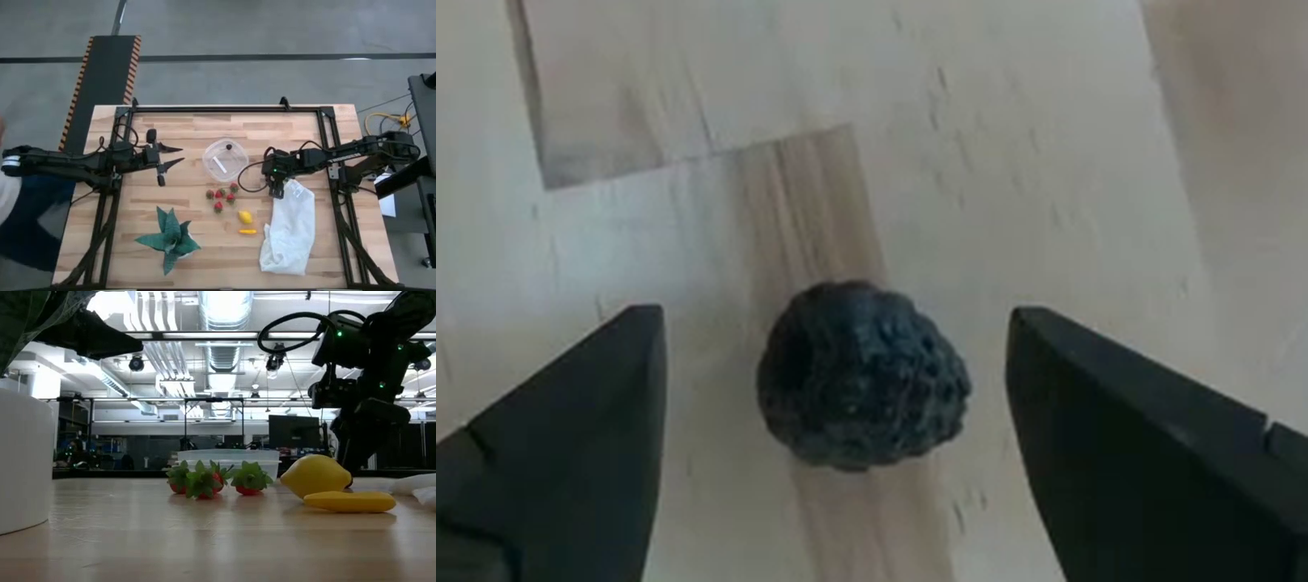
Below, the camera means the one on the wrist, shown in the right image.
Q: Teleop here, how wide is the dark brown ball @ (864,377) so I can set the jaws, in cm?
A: I'd say 2.6 cm.
